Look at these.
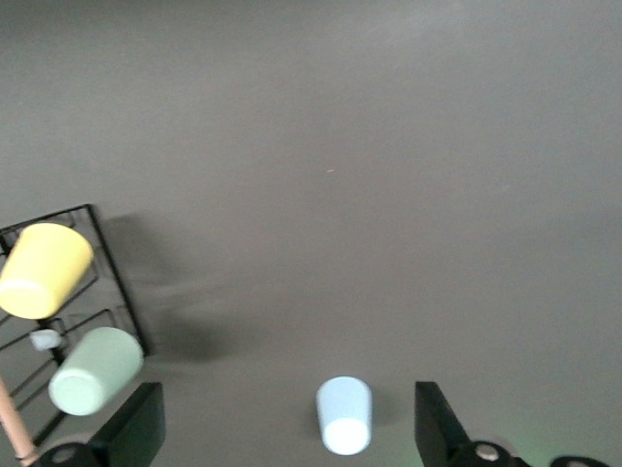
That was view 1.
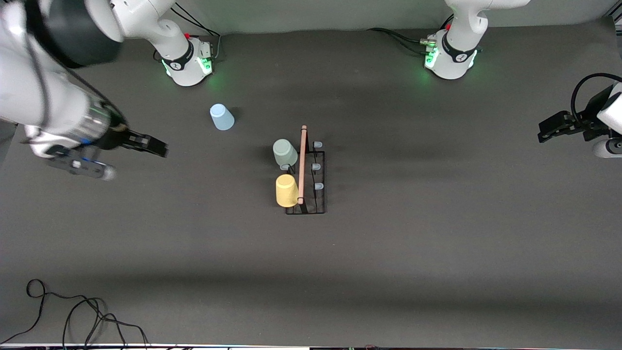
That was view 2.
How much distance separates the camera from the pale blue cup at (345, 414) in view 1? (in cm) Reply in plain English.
53.7 cm, roughly.

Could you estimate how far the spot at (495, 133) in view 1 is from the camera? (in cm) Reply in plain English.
That's 52.3 cm.

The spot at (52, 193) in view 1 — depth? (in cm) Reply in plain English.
54.7 cm from the camera.

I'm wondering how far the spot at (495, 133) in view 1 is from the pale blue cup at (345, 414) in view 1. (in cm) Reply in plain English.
Around 39.6 cm.

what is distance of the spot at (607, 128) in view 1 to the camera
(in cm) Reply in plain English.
52.0 cm.

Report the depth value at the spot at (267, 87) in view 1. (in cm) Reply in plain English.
That's 51.1 cm.

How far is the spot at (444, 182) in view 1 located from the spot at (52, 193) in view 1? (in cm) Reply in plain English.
50.1 cm or so.

